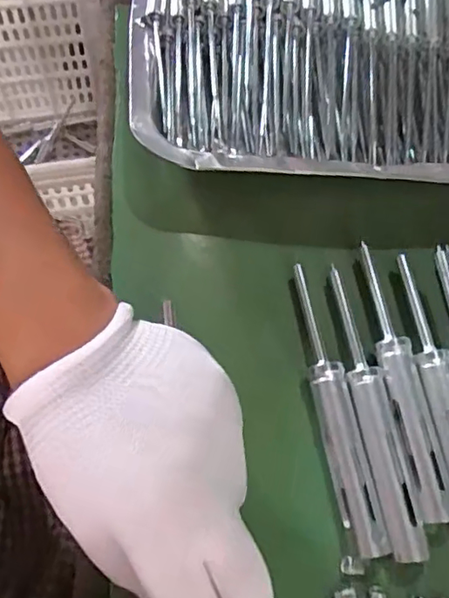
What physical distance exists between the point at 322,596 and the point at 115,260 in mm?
200

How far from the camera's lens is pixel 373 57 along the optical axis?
0.364 metres

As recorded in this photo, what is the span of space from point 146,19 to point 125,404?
0.261 meters

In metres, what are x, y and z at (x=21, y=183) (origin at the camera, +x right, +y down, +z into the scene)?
(-0.103, -0.058, 0.274)

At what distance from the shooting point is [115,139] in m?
0.353

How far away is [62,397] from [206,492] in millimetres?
65

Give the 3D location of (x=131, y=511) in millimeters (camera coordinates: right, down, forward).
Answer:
(-35, 78, 210)

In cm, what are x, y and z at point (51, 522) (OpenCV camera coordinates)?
(-13.4, 17.2, 43.6)

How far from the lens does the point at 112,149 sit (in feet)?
1.154

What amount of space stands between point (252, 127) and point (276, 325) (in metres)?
0.127

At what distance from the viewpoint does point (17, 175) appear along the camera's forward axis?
0.277m

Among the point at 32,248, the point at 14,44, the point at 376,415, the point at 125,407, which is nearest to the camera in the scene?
the point at 125,407

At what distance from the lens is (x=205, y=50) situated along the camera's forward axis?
0.361 metres

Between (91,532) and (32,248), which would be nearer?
(91,532)

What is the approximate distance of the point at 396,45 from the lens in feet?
1.161

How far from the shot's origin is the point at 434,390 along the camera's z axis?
0.294 m

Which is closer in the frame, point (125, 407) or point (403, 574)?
point (125, 407)

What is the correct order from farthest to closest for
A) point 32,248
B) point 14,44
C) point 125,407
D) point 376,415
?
point 14,44 > point 376,415 > point 32,248 > point 125,407

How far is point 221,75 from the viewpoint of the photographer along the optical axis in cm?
36.0

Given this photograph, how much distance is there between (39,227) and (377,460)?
0.195 m

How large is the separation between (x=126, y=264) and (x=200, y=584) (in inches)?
6.91

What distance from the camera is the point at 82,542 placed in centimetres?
22.7

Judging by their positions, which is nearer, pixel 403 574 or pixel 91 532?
pixel 91 532
